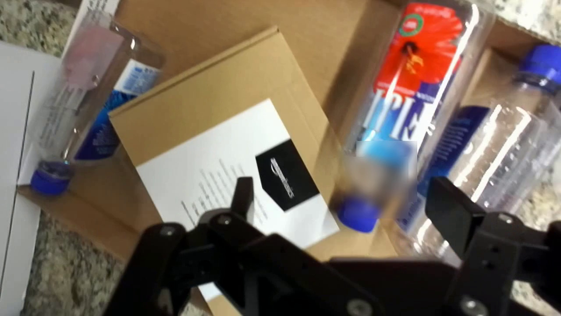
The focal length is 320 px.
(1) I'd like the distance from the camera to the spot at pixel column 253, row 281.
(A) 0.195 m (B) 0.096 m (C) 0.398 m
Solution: B
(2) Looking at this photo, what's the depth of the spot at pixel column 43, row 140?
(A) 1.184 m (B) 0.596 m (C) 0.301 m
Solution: C
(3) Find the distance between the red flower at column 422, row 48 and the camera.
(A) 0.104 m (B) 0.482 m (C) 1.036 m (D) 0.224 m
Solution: D
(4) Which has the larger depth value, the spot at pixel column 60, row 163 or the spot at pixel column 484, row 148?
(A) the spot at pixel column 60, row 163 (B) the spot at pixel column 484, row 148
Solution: A
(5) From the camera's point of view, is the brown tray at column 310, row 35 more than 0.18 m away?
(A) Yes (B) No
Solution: A
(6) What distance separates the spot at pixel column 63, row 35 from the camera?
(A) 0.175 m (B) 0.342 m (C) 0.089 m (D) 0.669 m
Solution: B
